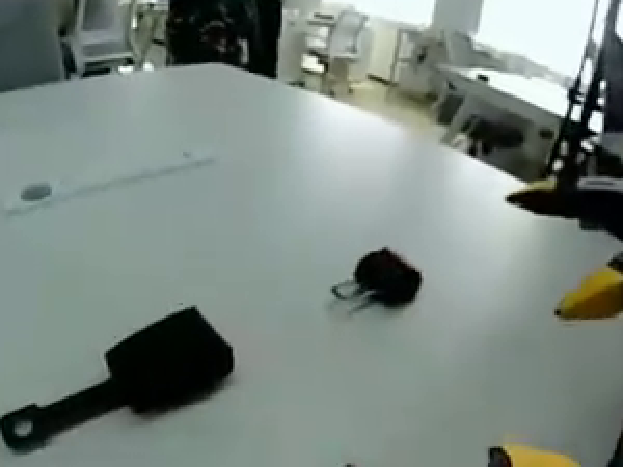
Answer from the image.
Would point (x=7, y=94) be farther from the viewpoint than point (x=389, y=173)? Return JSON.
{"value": true}
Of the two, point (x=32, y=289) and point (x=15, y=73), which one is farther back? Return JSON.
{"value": "point (x=15, y=73)"}
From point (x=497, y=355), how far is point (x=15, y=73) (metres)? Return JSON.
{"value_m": 1.084}
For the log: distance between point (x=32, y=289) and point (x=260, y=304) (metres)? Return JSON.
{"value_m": 0.192}
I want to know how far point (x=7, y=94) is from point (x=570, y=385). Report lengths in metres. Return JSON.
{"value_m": 1.064}
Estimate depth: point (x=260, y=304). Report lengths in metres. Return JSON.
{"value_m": 0.353}
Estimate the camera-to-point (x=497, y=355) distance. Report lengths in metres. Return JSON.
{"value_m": 0.346}
